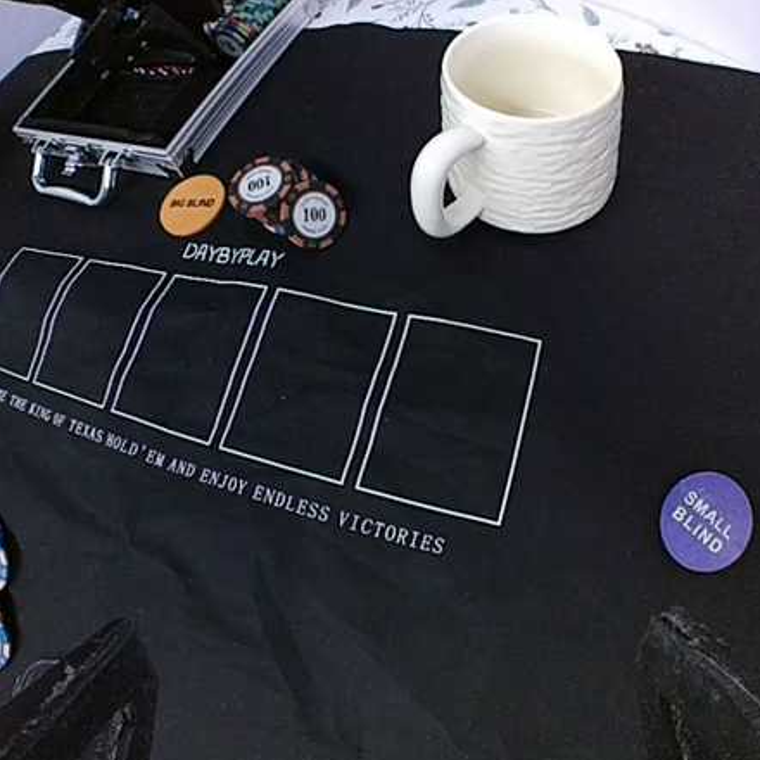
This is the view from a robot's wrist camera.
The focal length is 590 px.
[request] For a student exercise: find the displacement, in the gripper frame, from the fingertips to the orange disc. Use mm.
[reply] 131 mm left; 19 mm up; 312 mm forward.
